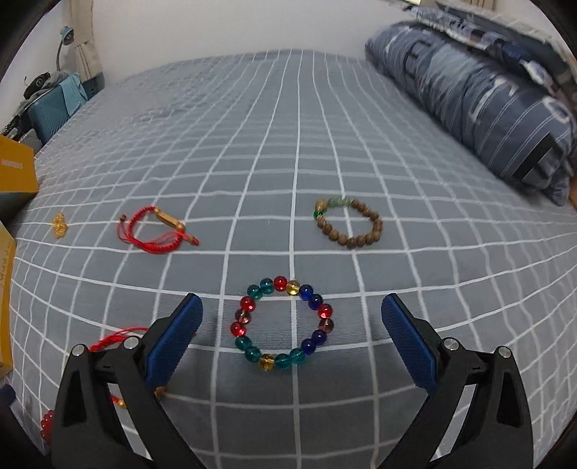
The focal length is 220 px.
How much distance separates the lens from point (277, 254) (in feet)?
0.56

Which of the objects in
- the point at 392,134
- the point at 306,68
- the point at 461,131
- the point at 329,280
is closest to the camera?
the point at 329,280

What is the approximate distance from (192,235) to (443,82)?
62.5 centimetres

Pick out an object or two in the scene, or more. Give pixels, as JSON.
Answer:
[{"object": "brown wooden bead bracelet", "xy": [348, 223]}, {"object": "blue striped pillow", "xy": [480, 97]}, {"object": "teal case", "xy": [47, 112]}, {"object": "multicoloured glass bead bracelet", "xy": [281, 323]}]

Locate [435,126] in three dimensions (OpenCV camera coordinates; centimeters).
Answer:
(37.3, -28.9, 45.3)

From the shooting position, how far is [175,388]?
0.10 m

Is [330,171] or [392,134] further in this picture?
[392,134]

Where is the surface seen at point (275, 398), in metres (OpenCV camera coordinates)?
(-0.011, 0.097, 0.106)

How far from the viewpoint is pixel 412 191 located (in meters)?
0.23

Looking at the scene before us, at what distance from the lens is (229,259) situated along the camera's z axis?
16.5 centimetres

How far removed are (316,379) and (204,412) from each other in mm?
73

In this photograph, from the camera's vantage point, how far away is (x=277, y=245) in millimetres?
177

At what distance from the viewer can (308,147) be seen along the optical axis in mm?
292

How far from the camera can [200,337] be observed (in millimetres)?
126

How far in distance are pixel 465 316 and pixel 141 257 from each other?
281 mm

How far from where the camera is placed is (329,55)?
2.411ft

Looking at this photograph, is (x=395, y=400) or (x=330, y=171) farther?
(x=330, y=171)

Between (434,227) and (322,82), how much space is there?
610mm
